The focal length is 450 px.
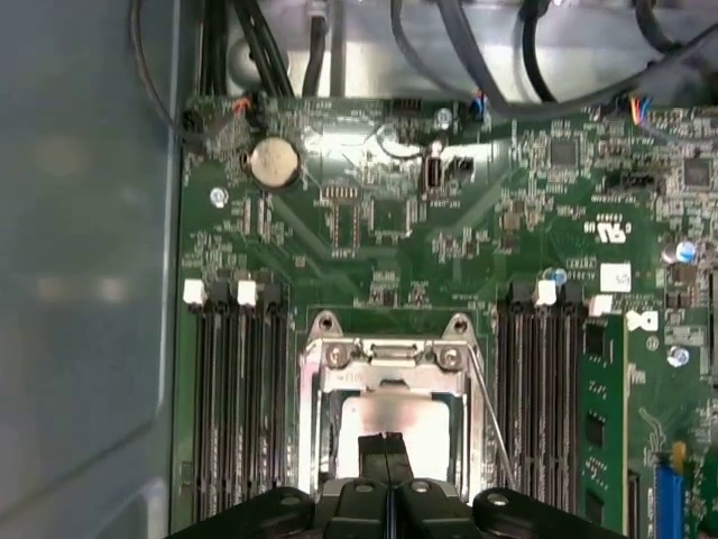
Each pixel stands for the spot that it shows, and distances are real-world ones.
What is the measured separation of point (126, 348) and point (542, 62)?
21.3 cm

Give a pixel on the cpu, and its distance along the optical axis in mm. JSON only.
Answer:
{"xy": [395, 414], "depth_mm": 176}

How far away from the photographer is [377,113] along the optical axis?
0.189 metres

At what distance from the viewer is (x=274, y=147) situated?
183 mm

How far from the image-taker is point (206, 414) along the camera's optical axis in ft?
0.584

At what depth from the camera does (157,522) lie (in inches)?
7.02

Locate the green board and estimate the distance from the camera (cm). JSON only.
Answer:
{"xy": [449, 248], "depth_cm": 18.7}

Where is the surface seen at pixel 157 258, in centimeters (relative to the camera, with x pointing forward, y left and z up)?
(17.3, 7.8, 0.6)

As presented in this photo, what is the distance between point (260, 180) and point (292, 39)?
7.7 cm

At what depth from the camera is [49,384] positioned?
4.46 inches

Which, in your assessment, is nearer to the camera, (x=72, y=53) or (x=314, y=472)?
(x=72, y=53)

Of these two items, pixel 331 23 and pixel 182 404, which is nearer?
pixel 182 404

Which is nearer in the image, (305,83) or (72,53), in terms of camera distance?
(72,53)

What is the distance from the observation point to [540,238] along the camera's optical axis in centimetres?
18.8

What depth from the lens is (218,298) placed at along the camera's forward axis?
168 mm

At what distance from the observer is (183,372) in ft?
0.597

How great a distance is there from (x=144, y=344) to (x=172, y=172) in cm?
7.0

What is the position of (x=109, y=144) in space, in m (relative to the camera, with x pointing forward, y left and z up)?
(0.139, 0.078, 0.041)

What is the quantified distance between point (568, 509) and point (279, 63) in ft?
0.743
